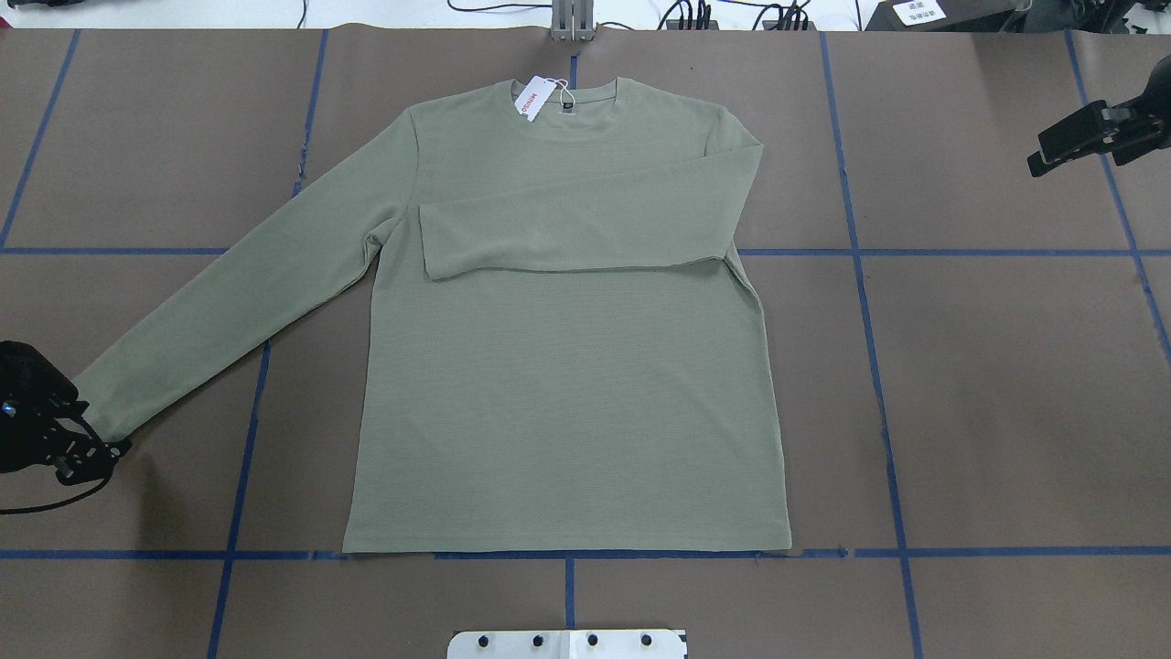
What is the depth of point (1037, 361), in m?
0.85
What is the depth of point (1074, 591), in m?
0.75
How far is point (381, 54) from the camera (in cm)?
102.3
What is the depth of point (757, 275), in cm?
88.9
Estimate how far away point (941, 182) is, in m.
0.94
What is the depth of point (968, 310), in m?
0.87
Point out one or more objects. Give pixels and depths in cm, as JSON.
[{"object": "white base plate", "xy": [576, 642], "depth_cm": 70.4}, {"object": "white hang tag", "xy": [536, 93], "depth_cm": 98.4}, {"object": "aluminium frame post", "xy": [573, 20], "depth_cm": 99.0}]
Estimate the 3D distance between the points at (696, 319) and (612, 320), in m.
0.11
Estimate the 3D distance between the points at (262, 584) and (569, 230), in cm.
58.2
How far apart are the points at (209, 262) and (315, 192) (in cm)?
17.1
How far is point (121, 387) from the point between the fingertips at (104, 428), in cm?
6.1
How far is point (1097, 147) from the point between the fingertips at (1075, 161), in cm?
7.6
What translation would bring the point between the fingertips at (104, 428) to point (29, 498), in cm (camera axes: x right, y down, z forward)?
-7.8, 8.1, -1.6
